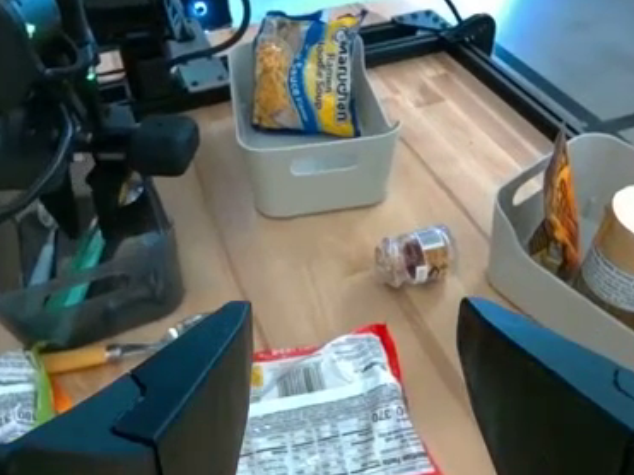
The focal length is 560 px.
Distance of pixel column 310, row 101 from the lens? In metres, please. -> 0.546 m
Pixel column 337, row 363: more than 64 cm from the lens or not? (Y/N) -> N
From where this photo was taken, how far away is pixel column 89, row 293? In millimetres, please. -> 377 mm
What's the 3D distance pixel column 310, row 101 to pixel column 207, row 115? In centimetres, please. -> 14.5 cm
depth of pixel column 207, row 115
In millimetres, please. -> 630 mm
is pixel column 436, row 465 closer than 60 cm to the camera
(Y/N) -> Y
